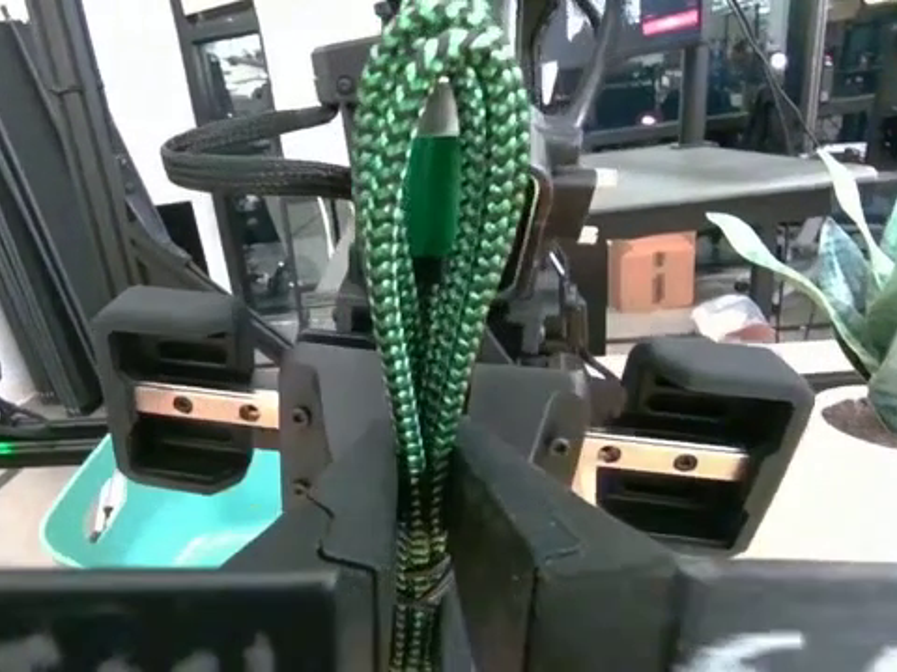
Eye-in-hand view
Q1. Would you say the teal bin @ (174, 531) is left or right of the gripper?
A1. left

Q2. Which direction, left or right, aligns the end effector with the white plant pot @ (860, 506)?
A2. right

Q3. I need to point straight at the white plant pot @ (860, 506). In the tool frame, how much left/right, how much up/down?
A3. right: 11.7 inches, down: 6.9 inches

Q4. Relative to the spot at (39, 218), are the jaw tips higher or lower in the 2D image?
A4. lower

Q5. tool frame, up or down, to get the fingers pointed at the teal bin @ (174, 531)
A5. down

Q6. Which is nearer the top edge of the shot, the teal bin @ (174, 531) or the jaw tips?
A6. the jaw tips

